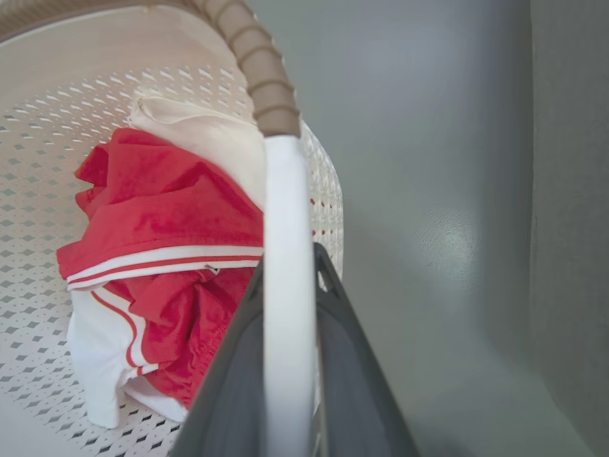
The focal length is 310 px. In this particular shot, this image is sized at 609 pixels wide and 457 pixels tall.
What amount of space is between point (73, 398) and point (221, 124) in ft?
0.648

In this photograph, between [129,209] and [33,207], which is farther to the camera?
[33,207]

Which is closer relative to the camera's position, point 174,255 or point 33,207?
point 174,255

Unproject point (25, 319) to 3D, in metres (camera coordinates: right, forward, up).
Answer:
(-0.196, 0.198, -0.064)

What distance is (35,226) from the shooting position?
0.213 metres

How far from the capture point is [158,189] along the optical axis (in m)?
0.163

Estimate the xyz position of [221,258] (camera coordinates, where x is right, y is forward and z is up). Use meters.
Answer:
(-0.042, 0.153, -0.015)

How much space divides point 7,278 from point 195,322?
153 mm

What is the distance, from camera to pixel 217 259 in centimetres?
15.2

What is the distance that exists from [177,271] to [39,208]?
151 mm

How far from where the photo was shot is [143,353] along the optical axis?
0.166 m

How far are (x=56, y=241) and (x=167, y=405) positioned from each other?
152mm

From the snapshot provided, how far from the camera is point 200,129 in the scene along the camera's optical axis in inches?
6.36

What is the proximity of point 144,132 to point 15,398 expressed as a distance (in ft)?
0.610

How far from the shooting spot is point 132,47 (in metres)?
0.130

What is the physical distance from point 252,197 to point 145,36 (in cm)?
8.6

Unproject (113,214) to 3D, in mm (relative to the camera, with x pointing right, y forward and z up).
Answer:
(-103, 158, 8)

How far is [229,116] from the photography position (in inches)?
6.34

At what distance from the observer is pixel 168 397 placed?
6.98 inches

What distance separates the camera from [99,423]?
17.3cm
